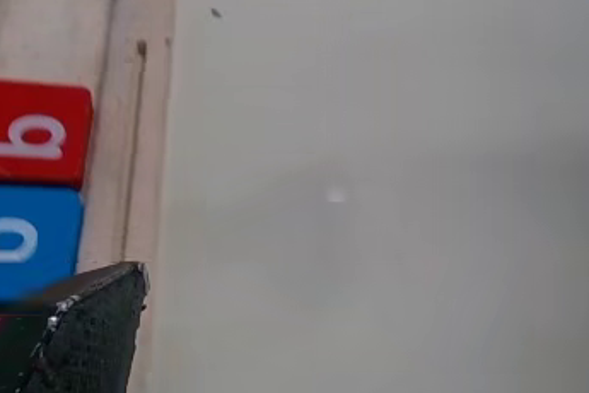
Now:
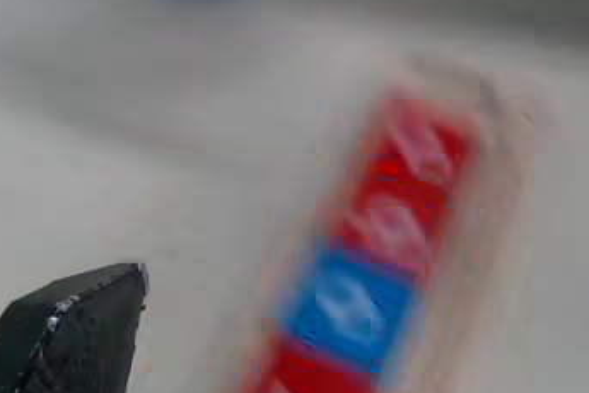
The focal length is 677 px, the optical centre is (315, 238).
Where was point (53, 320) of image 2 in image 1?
on the gripper
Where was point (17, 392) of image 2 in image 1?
on the gripper
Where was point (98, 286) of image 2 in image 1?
on the gripper
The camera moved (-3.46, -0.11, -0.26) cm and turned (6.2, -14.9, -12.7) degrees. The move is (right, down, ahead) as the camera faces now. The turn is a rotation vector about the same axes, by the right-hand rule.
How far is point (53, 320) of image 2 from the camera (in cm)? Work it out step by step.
Same point in image 1: it moves with the camera, so can't triangulate
Depth ≈ 7.1 cm
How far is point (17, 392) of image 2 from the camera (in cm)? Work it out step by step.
Same point in image 1: it moves with the camera, so can't triangulate
Depth ≈ 6.3 cm
